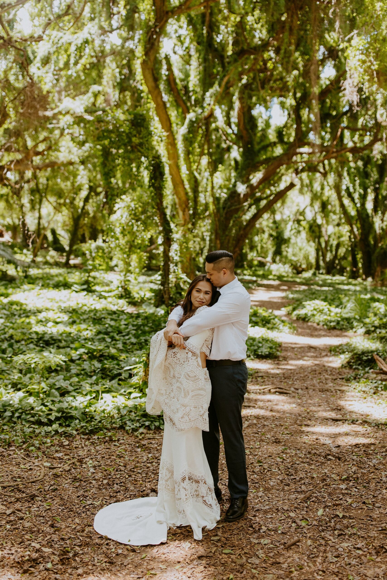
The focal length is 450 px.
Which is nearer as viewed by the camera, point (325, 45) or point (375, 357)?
point (375, 357)

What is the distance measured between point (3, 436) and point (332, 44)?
46.0 ft

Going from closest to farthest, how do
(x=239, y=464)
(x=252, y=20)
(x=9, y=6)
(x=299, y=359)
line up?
(x=239, y=464)
(x=9, y=6)
(x=299, y=359)
(x=252, y=20)

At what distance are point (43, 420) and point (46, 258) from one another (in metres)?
18.3

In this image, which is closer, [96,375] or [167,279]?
[96,375]

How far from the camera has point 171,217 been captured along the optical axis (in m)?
11.9

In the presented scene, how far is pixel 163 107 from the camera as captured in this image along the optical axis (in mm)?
11812

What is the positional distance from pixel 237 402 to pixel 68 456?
211 centimetres

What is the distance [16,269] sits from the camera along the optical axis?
51.3 ft

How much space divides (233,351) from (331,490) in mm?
1602

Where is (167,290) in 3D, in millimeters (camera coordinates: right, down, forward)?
(-671, 20, 11539)

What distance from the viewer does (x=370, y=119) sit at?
15359 mm

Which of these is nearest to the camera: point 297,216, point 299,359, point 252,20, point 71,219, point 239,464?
point 239,464

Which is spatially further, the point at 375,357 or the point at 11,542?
the point at 375,357

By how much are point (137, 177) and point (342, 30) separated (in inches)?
207

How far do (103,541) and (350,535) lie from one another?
5.72ft

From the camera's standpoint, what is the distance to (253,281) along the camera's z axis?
22469mm

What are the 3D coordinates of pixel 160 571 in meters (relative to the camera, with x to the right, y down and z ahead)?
(-0.21, 1.78, 2.87)

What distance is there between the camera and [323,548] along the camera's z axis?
10.0ft

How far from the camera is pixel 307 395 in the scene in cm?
672

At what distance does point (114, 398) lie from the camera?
19.1 ft

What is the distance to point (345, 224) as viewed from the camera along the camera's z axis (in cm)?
2722

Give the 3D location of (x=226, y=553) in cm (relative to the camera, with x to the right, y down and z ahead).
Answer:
(22, 178, 304)
